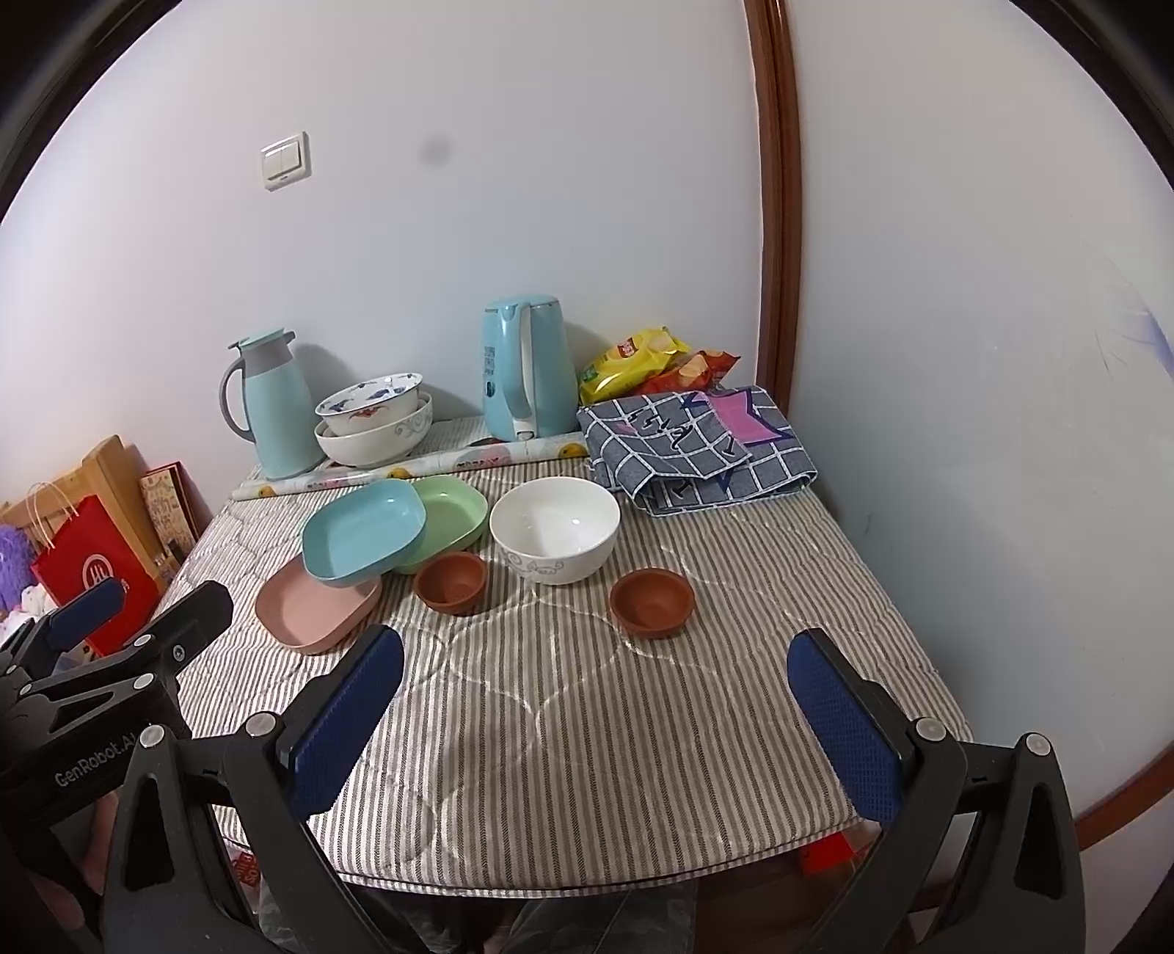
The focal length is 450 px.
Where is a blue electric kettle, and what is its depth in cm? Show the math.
Pixel: (532, 389)
Opposite edges: (484, 372), (572, 362)
Size in pixels = √((572 − 484)² + (372 − 362)²) = 89 px
Actual size ≈ 12.6 cm
Depth = focal length × actual size ÷ size in pixels = 450 × 12.6 ÷ 89 = 63.7 cm
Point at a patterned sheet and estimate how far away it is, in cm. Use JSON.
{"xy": [544, 753], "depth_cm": 28.9}
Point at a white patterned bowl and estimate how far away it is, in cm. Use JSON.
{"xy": [556, 528], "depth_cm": 46.1}
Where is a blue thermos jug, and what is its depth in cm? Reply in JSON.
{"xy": [279, 405], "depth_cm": 56.9}
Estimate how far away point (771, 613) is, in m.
0.38
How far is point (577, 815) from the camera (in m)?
0.25
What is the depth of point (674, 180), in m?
0.58
